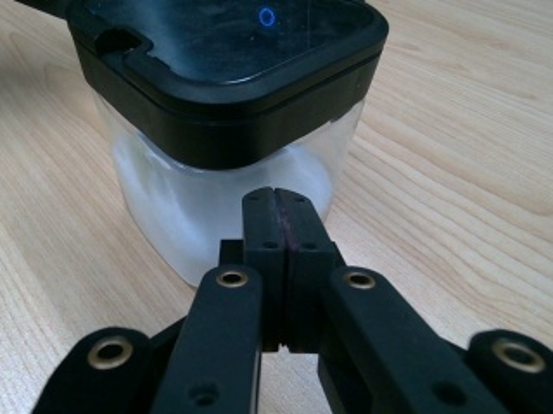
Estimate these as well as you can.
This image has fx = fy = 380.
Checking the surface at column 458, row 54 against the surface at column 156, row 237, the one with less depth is the surface at column 156, row 237.
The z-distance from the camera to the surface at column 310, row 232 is 85 millimeters.
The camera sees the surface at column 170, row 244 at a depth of 140 millimeters.
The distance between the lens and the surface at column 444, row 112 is 237 millimeters.
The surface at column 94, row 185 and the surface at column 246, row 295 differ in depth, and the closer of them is the surface at column 246, row 295.
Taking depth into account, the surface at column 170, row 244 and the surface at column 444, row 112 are 186 millimeters apart.
